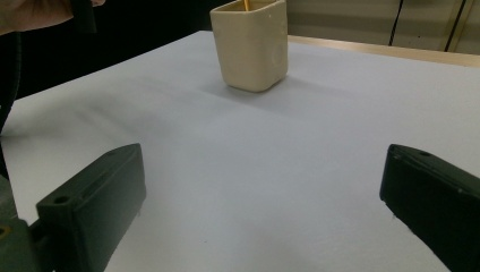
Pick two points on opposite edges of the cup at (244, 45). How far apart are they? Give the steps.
True size: about 9.7 cm
Endpoints: (216, 45), (286, 45)
Apparent size = 286 - 216 = 70 px
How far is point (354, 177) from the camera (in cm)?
21.0
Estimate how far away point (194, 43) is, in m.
0.605
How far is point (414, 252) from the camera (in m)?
0.155
